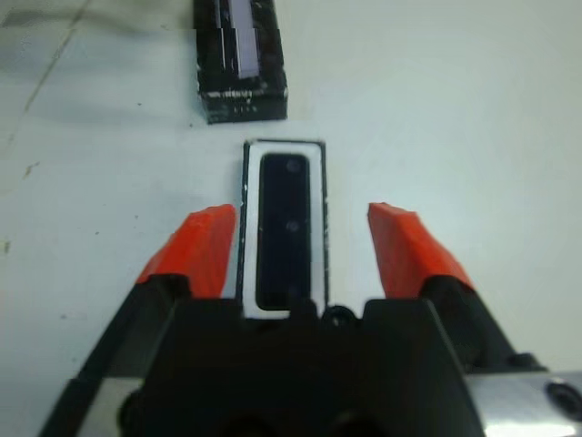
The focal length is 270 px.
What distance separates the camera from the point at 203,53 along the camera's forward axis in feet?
0.53

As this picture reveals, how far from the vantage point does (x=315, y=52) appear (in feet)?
0.66

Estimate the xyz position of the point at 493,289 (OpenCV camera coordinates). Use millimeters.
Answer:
(121, 33, 169)

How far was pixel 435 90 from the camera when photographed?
202 mm

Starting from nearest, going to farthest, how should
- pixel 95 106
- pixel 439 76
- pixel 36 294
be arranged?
pixel 36 294, pixel 95 106, pixel 439 76

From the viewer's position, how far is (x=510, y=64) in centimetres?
21.5

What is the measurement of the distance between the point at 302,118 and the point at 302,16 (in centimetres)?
9.1

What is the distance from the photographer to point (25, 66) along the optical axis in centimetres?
17.8

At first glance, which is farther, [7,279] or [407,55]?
[407,55]

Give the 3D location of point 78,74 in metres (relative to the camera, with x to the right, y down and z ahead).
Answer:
(-0.150, -0.109, 0.180)

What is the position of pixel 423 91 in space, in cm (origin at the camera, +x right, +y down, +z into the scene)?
(9.1, -10.7, 20.0)

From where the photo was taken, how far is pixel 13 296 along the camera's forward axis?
0.470ft

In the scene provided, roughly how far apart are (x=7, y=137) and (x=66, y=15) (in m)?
0.10

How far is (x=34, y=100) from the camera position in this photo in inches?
6.78

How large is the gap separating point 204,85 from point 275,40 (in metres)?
0.05

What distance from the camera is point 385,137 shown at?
0.618 ft

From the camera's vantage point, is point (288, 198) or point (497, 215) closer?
point (288, 198)

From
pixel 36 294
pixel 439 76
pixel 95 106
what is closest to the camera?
pixel 36 294

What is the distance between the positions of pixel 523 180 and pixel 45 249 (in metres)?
0.31

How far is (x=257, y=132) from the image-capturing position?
0.593ft

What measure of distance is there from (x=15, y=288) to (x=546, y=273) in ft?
1.05

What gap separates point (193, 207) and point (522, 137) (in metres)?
0.24

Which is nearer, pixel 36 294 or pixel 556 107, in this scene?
pixel 36 294
